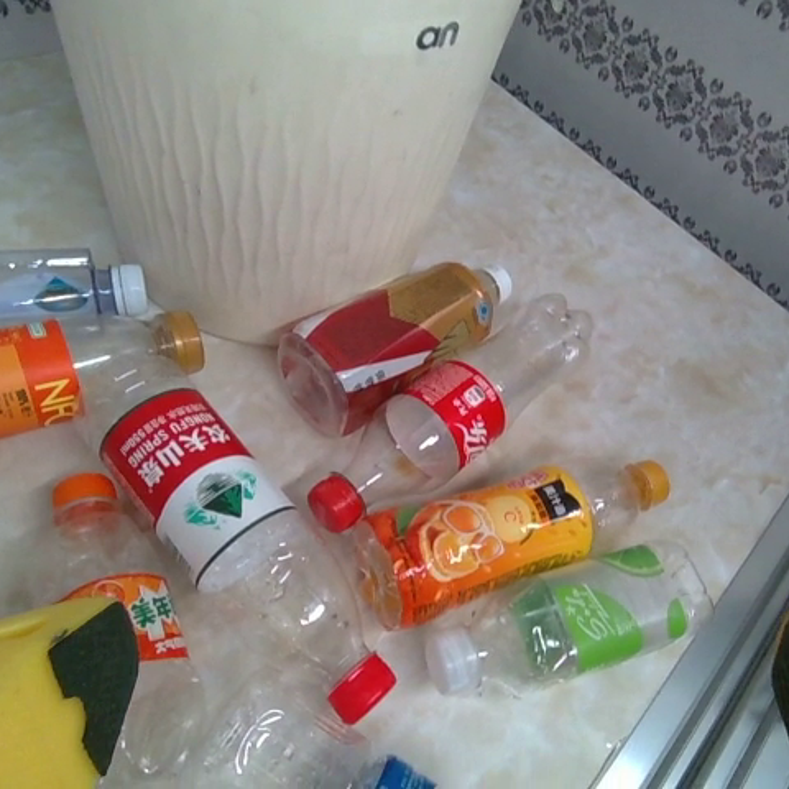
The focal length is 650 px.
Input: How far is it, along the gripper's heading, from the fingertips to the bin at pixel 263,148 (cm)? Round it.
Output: 26 cm in the pointing direction.
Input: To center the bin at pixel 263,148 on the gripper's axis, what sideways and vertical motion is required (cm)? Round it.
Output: The in-plane displacement from the gripper axis to the bin at pixel 263,148 amounts to 9 cm to the left and 4 cm up.
